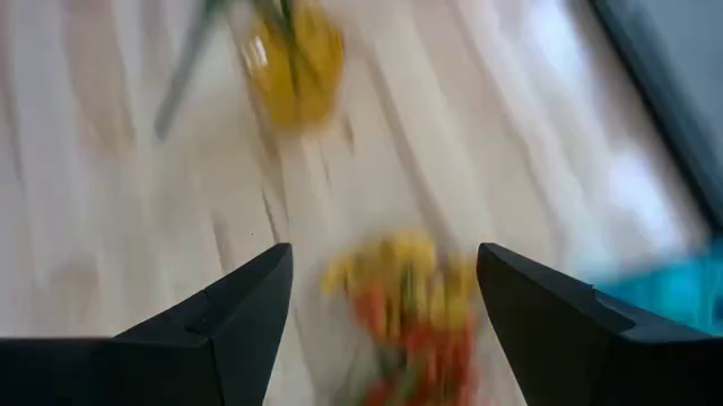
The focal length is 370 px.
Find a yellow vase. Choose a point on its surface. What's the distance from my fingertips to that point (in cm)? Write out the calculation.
Where the fingertips would meet: at (395, 261), depth ≈ 10.9 cm
Yellow vase: at (297, 102), depth ≈ 26.0 cm
Ahead = object depth - fingertip depth = 26.0 - 10.9 = 15.1 cm
Right of the fingertips ≈ -5.5 cm
Down from the fingertips ≈ -8.8 cm
Distance = sqrt(ahead^2 + right^2 + down^2) = sqrt(15.1^2 + (-5.5)^2 + (-8.8)^2) = 18.3 cm
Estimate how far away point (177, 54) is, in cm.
32.8
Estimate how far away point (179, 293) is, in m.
0.275
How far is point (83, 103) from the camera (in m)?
0.309
